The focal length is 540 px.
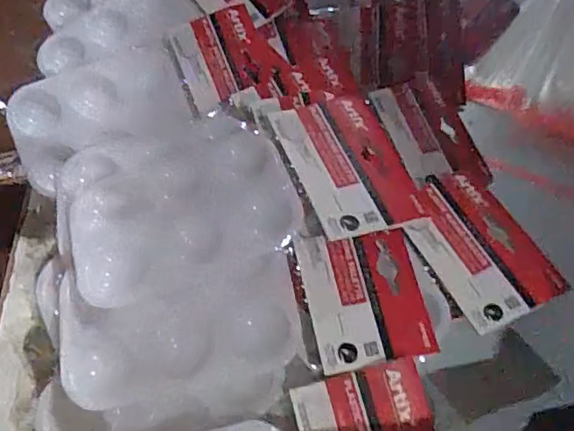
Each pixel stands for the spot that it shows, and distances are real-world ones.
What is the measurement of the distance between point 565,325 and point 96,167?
0.292 m

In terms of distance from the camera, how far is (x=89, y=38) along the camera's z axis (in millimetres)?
422

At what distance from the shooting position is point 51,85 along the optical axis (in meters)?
0.398

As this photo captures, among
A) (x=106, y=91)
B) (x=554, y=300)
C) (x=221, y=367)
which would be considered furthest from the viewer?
(x=106, y=91)

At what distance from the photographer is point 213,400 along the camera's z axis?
276mm

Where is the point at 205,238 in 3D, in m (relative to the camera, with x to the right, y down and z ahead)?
(-0.044, 0.013, 0.289)

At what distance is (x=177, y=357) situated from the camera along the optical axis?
0.278 metres

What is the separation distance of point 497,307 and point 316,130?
0.147 meters

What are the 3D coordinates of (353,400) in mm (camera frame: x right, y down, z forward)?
(33, 92, 265)

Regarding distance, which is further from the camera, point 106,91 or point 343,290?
point 106,91

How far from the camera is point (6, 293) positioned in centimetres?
38.4

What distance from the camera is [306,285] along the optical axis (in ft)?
0.941

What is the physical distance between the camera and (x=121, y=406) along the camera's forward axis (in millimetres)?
272

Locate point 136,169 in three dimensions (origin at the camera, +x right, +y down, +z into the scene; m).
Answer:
(-0.092, -0.028, 0.327)

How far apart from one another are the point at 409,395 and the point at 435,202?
124 millimetres

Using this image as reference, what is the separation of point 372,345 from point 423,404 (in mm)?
37

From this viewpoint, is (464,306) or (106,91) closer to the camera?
(464,306)

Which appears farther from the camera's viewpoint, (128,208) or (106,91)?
(106,91)

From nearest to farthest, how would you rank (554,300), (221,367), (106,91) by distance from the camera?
(221,367) < (554,300) < (106,91)

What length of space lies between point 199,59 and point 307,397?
0.266m

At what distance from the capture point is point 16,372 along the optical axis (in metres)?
0.343

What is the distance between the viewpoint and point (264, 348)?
0.911ft

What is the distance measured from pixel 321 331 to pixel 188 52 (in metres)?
0.246
